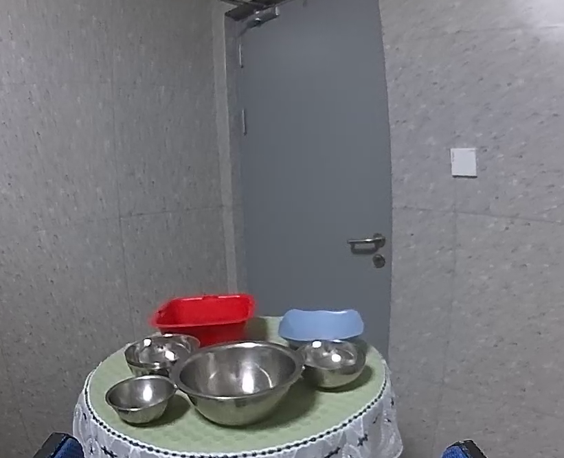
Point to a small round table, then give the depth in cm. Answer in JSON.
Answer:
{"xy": [239, 443], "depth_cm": 53.8}

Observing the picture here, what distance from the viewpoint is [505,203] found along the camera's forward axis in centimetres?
116.6

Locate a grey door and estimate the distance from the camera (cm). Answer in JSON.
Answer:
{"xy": [314, 169], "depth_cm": 175.8}

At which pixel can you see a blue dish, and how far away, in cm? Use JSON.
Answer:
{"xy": [321, 323], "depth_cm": 92.5}

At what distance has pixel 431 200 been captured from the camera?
1348 mm

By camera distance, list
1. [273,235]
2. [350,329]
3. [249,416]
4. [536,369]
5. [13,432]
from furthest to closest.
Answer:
[273,235] > [13,432] > [536,369] > [350,329] > [249,416]

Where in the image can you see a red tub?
[205,316]

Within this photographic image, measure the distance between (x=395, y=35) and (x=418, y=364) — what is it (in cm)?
117.0

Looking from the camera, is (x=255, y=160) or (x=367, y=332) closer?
(x=367, y=332)

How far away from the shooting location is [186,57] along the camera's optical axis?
1.93m

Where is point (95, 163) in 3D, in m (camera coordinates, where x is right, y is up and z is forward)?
(-0.760, 0.298, 1.639)

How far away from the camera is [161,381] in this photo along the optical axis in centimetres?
64.6

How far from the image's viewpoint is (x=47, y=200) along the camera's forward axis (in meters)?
1.50

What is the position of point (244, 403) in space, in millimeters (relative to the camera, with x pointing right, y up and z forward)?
(-51, -243, 561)

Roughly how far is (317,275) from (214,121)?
35.88 inches

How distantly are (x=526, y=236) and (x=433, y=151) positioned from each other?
1.319 feet

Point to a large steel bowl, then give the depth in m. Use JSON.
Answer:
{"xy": [239, 382], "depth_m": 0.671}

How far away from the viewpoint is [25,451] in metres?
1.37

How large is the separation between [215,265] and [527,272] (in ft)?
4.76

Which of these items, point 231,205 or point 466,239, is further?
point 231,205

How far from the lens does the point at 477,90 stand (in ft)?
3.89

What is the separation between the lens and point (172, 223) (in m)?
1.92
